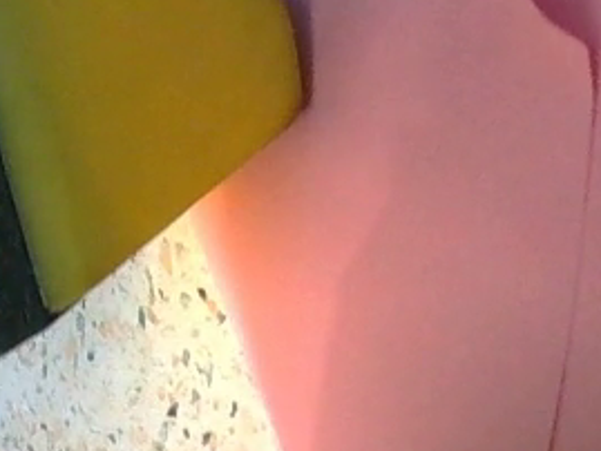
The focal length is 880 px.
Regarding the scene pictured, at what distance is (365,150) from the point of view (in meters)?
0.093

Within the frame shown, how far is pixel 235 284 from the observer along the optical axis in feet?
0.370

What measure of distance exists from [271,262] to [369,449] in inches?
1.02

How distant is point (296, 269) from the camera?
0.103 metres

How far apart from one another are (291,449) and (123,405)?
0.042 m

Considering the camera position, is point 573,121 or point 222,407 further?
point 222,407

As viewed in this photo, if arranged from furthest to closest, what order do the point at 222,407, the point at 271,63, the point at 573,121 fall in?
the point at 222,407
the point at 271,63
the point at 573,121

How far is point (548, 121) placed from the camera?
7.6 centimetres

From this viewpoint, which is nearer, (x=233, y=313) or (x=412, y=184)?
(x=412, y=184)

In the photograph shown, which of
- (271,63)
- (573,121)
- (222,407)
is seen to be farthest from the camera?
(222,407)

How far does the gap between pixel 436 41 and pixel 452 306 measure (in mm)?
26

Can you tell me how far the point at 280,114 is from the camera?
0.316 feet

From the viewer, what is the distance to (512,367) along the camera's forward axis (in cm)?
7.9

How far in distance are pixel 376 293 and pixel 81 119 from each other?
0.115 ft

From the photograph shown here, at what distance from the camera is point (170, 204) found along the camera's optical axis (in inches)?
3.35

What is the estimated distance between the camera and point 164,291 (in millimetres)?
127

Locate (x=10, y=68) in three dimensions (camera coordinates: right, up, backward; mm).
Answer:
(-23, 13, -73)

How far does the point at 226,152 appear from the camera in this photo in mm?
90

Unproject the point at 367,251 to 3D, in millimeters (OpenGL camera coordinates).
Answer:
(7, -3, -93)

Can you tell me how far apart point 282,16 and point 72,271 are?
0.037 m

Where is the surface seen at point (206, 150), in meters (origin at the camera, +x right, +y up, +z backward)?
(-0.009, 0.007, -0.088)
